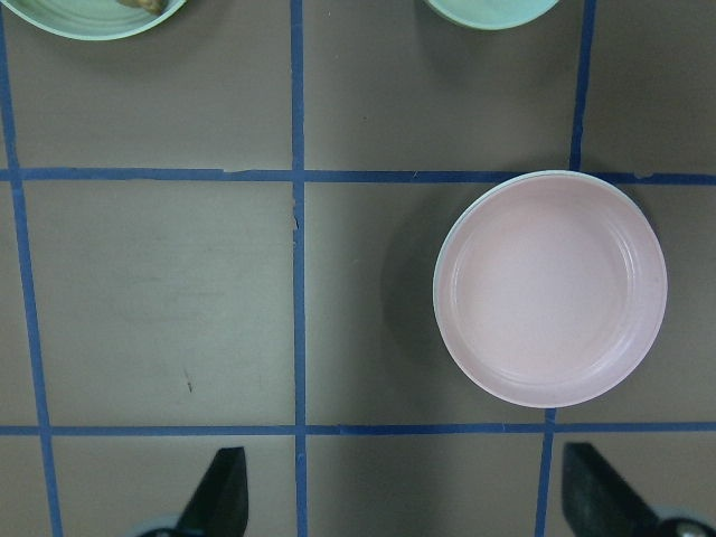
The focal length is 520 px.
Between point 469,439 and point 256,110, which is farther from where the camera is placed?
point 469,439

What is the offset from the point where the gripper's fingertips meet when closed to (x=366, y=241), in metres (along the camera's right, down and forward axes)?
(-0.008, -0.084, 0.307)

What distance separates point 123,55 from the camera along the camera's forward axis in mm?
429

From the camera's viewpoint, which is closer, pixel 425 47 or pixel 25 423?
pixel 425 47

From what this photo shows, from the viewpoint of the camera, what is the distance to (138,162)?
0.447 metres

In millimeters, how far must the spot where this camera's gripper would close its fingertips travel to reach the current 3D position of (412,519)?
414

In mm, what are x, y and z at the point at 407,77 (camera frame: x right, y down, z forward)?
(40, -163, 440)

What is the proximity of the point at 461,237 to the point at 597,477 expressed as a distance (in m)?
0.330

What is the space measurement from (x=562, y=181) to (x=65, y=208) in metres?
0.427

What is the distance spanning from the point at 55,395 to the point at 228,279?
0.201 metres

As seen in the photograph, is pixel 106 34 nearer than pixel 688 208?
Yes

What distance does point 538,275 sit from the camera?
46.9cm

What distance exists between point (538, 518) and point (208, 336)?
378 millimetres

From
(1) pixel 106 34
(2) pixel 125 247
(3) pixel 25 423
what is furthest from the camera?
(3) pixel 25 423

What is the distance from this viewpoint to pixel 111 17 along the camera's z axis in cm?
41.5

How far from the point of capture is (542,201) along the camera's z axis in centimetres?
44.9

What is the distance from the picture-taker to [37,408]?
1.602 feet

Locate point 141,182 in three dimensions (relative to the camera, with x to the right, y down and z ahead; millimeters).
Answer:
(-190, -76, 450)

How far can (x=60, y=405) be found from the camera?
1.602ft

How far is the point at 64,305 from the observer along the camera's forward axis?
46.9 centimetres

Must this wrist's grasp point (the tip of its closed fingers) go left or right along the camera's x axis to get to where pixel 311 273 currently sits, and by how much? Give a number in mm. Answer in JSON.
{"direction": "left", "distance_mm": 57}

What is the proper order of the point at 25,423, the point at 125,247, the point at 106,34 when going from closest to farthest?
1. the point at 106,34
2. the point at 125,247
3. the point at 25,423

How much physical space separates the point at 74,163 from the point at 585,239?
17.76 inches

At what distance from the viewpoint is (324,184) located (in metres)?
0.456

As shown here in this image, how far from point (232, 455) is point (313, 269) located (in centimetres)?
33.4

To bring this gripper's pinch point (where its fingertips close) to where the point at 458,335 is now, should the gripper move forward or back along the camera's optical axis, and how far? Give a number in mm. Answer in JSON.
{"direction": "forward", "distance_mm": 304}

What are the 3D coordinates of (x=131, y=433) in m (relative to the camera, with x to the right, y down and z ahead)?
(-0.220, 0.156, 0.497)
